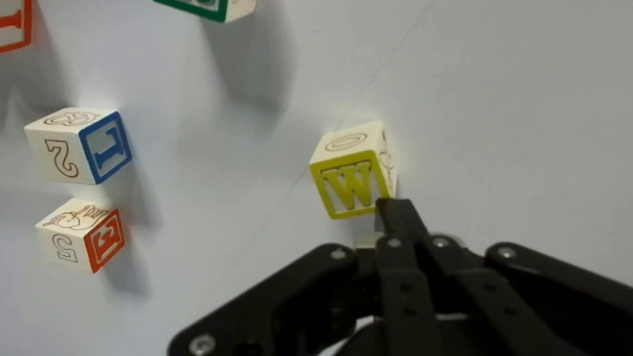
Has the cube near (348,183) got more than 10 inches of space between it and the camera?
No.

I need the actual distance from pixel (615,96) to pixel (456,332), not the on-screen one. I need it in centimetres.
Roughly 13.5 centimetres.

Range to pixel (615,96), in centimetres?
Roughly 16.4 centimetres.

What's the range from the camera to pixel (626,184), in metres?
Roughly 0.180 metres.

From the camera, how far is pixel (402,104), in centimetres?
Roughly 18.6 centimetres.

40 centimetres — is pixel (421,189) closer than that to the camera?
Yes.

